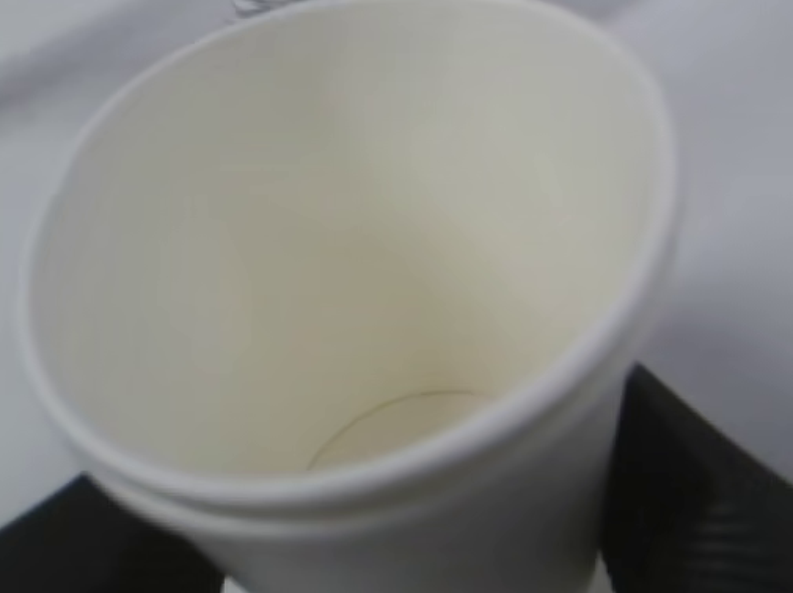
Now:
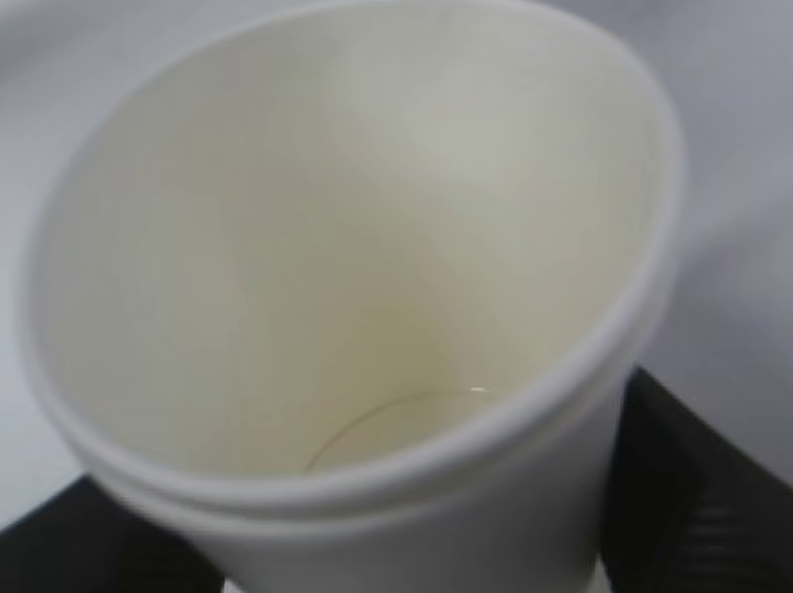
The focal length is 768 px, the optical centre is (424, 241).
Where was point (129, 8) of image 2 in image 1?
[42, 78]
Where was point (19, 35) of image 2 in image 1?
out of view
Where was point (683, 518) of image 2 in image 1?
on the gripper
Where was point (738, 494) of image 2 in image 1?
on the gripper
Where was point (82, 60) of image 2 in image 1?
[2, 120]
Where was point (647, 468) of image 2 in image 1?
on the gripper
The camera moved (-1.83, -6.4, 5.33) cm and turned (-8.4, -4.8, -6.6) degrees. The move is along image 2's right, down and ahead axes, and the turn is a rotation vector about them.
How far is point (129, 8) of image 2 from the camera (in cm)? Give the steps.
Match in image 1: (42, 78)
Lens distortion: small
Corrected for the turn = (42, 78) rotated by (8.4, 4.8, 6.6) degrees = (131, -76)
Parallax in y = -76 - 8 = -84 px
Pixels from centre = -76 - 241 = -317 px
Depth = (focal length * move down - pixels from centre * move ahead) / parallax = (768 * (-6.4) - (-317) * 5.33) / (-84) = (-4915.2 - (-1689.61)) / (-84) = -3225.59 / (-84) = 38.4 cm
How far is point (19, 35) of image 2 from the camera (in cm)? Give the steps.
Match in image 1: out of view, so can't triangulate
Depth ≈ 40.0 cm
